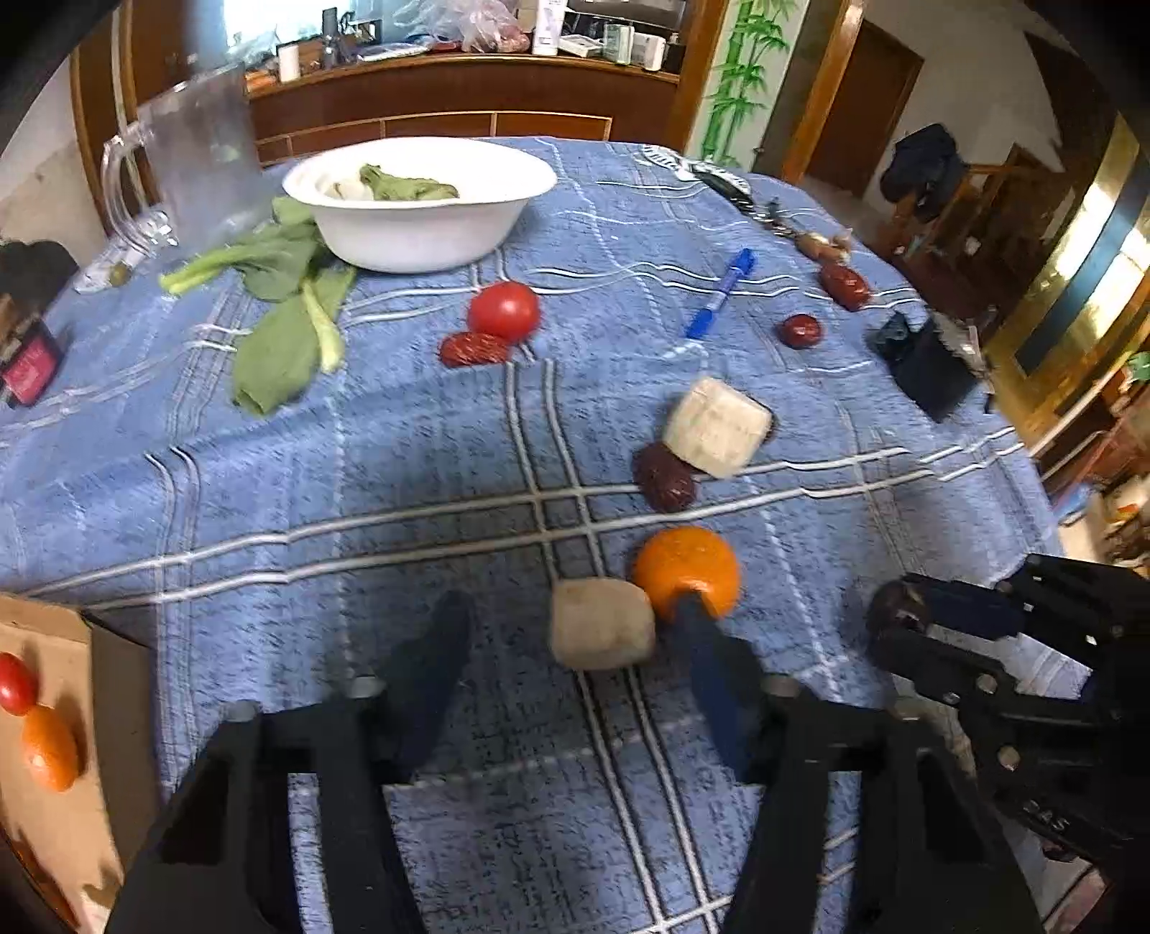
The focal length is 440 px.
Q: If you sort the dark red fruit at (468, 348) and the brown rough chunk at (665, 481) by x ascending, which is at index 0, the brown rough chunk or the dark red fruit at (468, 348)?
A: the dark red fruit
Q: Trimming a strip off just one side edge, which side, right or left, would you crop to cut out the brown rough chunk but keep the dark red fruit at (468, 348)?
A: right
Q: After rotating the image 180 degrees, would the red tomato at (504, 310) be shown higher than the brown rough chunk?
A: no
